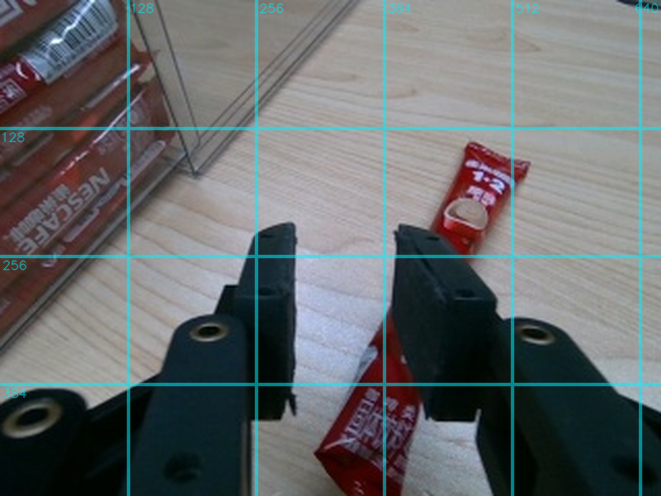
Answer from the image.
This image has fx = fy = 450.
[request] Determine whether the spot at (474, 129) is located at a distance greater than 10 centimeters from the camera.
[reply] Yes
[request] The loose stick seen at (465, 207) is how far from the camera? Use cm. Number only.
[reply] 16.8
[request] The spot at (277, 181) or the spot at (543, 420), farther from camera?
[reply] spot at (277, 181)
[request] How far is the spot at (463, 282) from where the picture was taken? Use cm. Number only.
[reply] 7.8
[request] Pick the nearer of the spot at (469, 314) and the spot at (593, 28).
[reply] spot at (469, 314)
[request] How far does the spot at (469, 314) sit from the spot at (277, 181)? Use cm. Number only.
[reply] 13.4
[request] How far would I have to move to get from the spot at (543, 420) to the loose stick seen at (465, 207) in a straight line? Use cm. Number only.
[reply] 12.0
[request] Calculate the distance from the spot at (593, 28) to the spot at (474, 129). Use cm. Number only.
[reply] 11.7
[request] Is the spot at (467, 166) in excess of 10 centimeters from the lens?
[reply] Yes
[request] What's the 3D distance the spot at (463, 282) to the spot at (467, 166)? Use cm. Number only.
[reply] 11.7
